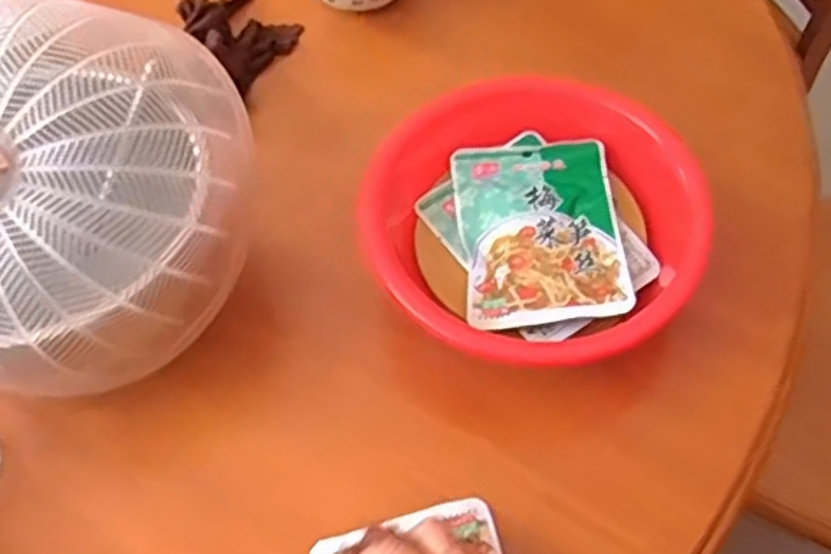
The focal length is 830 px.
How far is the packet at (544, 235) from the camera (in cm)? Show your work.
Edge pixels: (532, 147), (552, 323)
Actual span ≈ 12.4 cm
Span in pixels = √((552 − 532)² + (323 − 147)²) = 177 px
Distance = focal length × actual span ÷ span in pixels = 830 × 12.4 ÷ 177 = 58.1 cm
